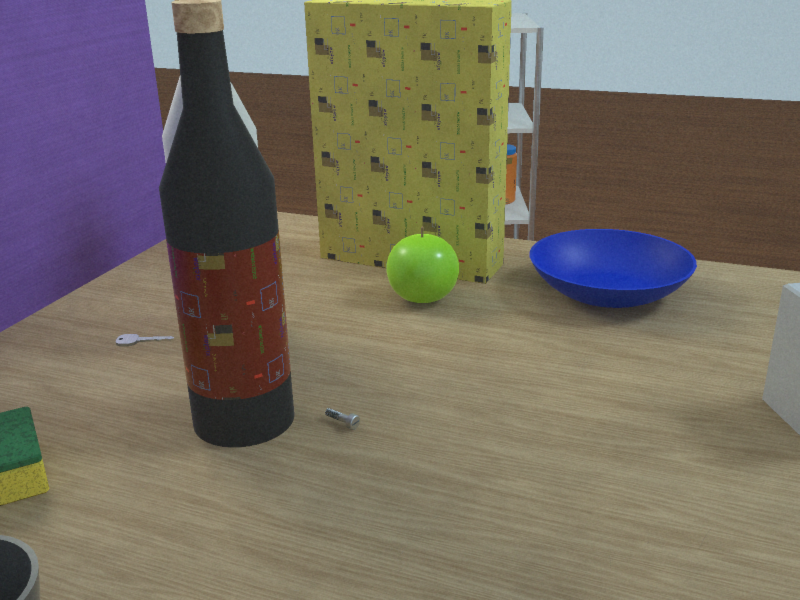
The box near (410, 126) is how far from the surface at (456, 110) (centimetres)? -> 5.2 cm
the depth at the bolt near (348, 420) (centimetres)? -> 62.8 cm
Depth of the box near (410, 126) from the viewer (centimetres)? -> 83.6 cm
